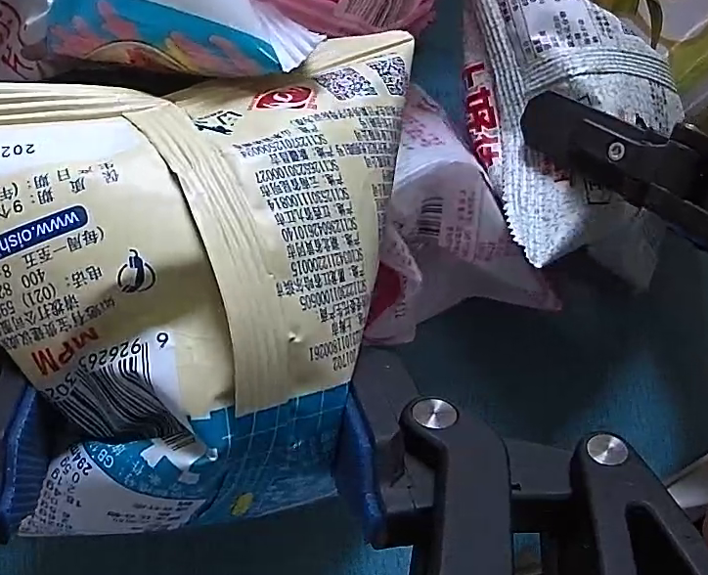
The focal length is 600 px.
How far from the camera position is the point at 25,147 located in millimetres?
74

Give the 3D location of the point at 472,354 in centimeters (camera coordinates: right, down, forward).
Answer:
(4.0, 2.3, 19.6)

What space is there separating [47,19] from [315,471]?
0.103 metres

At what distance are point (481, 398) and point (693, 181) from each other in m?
0.097

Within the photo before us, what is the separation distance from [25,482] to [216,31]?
0.271 ft

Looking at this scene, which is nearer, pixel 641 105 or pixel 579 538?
pixel 579 538

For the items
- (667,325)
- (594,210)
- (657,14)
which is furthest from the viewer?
(667,325)

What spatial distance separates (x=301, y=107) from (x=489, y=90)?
9.5 centimetres

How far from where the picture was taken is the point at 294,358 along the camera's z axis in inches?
3.45

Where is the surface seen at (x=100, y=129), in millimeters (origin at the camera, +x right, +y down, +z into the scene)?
(-37, -23, 80)

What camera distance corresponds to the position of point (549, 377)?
20.7cm

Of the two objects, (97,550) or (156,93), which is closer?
(156,93)

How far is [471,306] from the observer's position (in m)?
0.201

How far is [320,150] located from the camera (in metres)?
0.091

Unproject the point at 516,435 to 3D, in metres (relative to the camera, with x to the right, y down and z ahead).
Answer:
(0.057, 0.051, 0.196)

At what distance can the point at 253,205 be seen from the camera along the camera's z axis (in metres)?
0.084

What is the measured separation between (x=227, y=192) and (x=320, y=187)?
15 mm

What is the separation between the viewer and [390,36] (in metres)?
0.106

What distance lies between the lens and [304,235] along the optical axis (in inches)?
3.46

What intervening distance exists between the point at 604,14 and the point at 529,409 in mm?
130

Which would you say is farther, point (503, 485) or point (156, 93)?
point (156, 93)

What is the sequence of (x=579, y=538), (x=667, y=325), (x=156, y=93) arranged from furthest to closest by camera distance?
(x=667, y=325), (x=156, y=93), (x=579, y=538)

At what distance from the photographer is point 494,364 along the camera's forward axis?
0.653 feet
